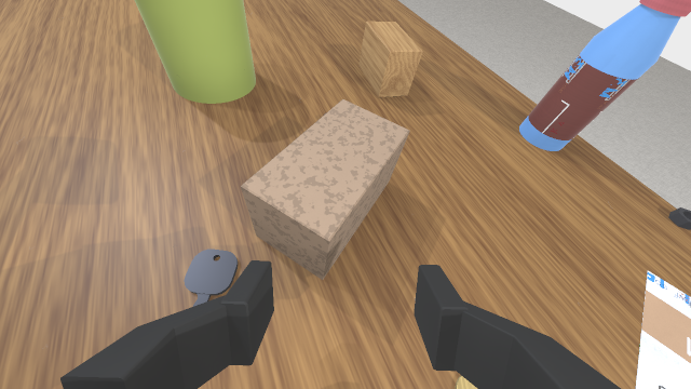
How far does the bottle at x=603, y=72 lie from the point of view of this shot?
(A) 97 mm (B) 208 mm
B
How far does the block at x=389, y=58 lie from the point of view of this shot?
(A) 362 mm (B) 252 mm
B
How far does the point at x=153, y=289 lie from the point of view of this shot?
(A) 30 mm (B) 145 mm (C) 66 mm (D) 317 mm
B
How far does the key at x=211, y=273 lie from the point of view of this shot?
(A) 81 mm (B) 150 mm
B
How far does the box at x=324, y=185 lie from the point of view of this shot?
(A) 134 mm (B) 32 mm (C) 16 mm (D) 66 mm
A
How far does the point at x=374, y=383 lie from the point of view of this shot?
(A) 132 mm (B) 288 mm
A
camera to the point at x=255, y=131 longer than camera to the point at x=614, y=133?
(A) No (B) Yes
A
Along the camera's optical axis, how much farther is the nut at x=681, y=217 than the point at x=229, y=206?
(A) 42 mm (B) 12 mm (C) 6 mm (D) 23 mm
A
